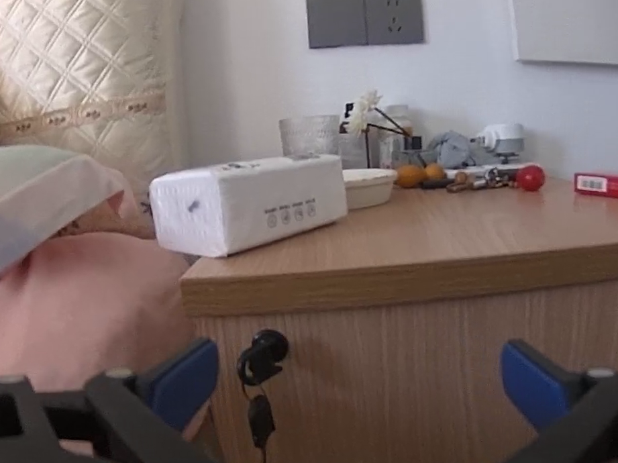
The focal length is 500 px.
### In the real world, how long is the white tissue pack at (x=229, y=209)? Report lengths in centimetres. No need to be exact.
At its longest, the white tissue pack at (x=229, y=209) measures roughly 16 cm.

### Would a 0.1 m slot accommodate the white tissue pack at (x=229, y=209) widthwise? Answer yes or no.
yes

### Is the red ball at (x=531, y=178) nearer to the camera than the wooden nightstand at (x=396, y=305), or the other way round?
Out of the wooden nightstand at (x=396, y=305) and the red ball at (x=531, y=178), closest to the camera is the wooden nightstand.

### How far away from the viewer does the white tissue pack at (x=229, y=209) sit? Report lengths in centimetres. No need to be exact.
The camera sees the white tissue pack at (x=229, y=209) at a depth of 32 cm.

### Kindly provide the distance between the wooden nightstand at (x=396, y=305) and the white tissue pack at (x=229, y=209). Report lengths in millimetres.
A string stretched from the wooden nightstand at (x=396, y=305) to the white tissue pack at (x=229, y=209) would measure 125 mm.

